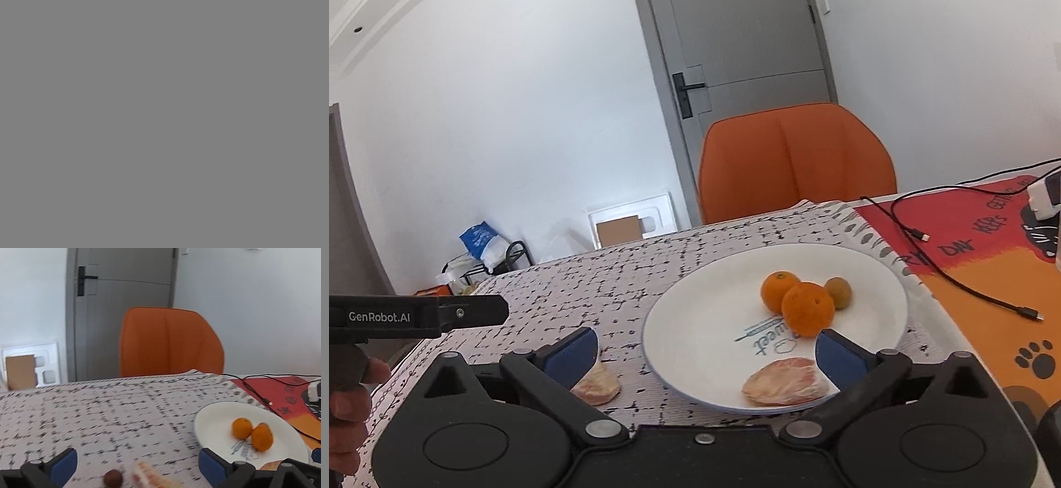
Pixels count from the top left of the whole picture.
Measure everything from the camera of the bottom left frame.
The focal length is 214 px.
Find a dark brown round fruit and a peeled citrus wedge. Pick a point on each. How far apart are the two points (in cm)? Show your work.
Dark brown round fruit: pixel (113, 478), depth ~ 24.0 cm
Peeled citrus wedge: pixel (162, 484), depth ~ 23.7 cm
Gap across the image ~ 5.8 cm
Depth gap = 24.0 - 23.7 = 0.3 cm
Total distance = sqrt(gap across the image**2 + depth gap**2) = sqrt(5.8**2 + 0.3**2) = 5.8 cm
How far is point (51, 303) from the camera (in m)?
1.370
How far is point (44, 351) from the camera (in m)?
1.501
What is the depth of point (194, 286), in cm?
137.1
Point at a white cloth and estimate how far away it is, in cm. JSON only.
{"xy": [84, 415], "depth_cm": 37.0}
